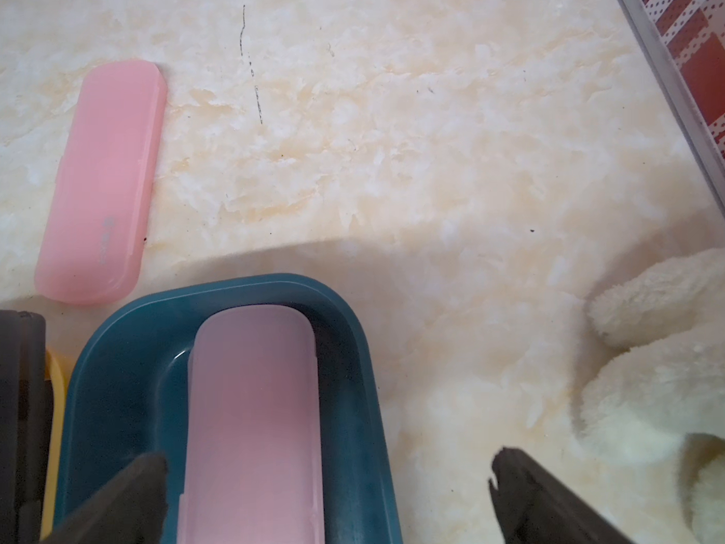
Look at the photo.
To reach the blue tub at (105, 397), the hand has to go left.
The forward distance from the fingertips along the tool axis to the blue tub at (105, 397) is 0.10 m.
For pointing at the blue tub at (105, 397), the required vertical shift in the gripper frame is down.
